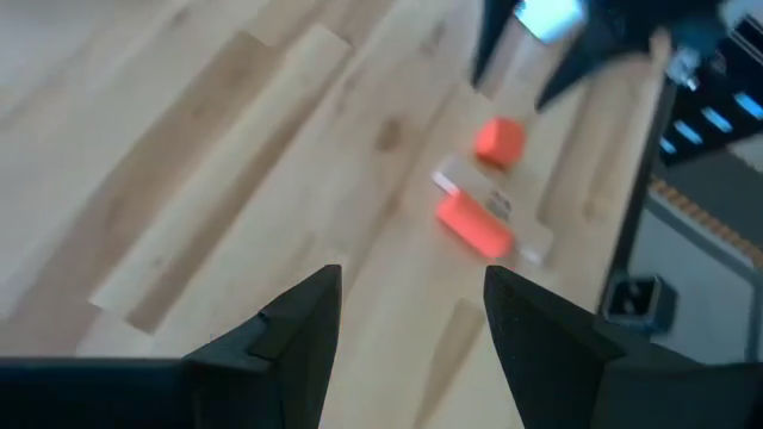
0.09 m: is the red-orange cube @ (498, 143) wider than that? No.
